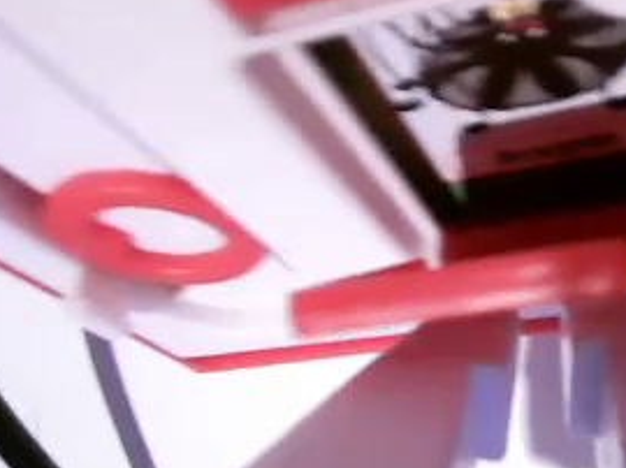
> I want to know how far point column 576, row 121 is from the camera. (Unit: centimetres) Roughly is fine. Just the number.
7
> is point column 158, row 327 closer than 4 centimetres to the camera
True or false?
False
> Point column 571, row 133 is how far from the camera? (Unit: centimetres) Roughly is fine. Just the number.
7
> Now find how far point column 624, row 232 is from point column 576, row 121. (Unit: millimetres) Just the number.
11
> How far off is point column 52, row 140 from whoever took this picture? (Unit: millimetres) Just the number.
69
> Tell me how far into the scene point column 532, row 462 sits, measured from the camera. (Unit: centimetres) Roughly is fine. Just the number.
10
